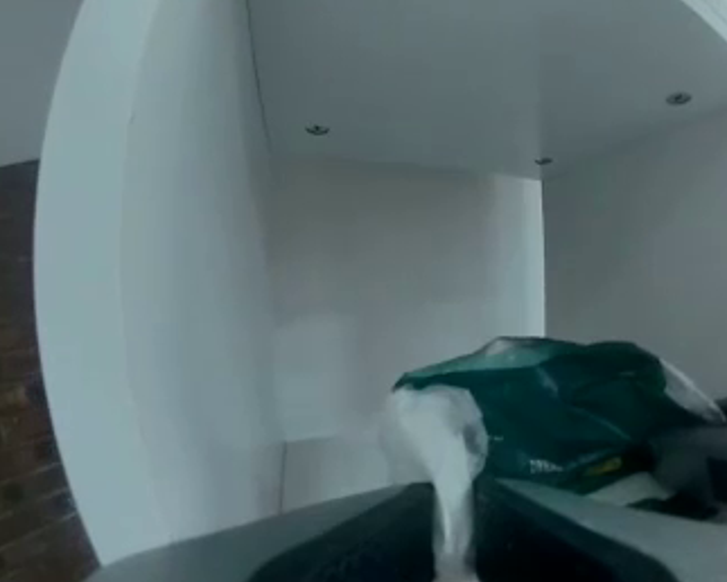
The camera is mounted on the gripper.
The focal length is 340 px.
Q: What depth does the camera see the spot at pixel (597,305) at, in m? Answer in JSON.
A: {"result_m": 0.238}
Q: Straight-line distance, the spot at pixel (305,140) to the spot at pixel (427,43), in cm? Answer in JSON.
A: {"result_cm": 13.0}
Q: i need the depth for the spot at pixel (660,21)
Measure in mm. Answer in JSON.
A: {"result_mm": 83}
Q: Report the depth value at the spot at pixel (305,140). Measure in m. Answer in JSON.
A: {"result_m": 0.244}
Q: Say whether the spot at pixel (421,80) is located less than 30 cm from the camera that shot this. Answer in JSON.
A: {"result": true}
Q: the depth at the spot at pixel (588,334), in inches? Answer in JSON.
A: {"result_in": 9.8}
